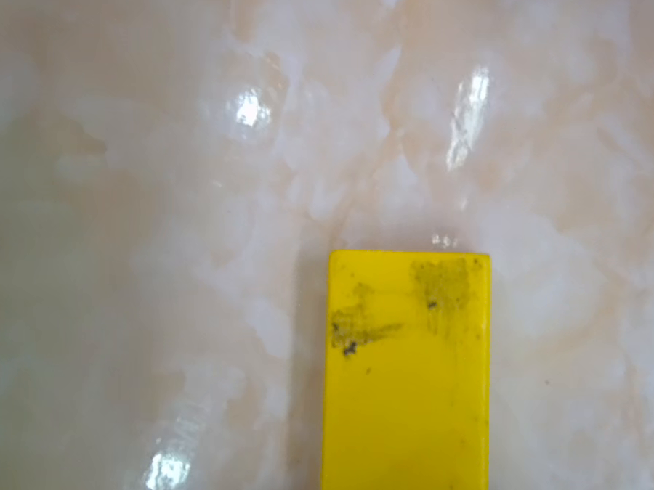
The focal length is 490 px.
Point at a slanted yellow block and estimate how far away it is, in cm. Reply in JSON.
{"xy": [405, 462], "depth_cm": 8.5}
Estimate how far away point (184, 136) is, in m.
0.108
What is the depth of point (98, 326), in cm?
10.5
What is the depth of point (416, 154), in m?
0.105
